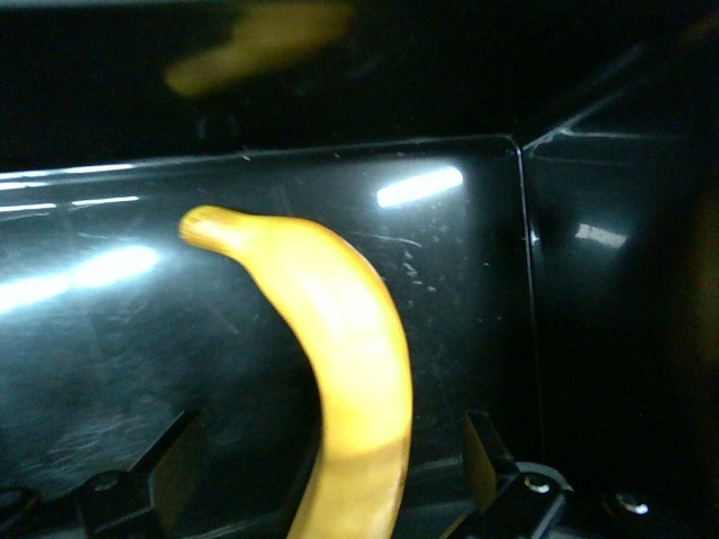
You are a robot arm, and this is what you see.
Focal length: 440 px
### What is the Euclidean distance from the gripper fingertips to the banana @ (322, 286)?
approximately 6 centimetres

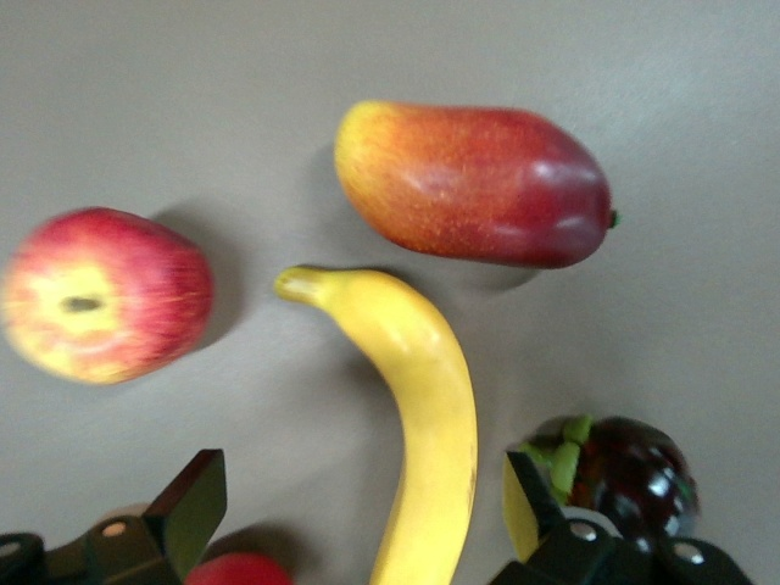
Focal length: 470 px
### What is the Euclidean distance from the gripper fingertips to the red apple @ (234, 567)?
approximately 10 centimetres

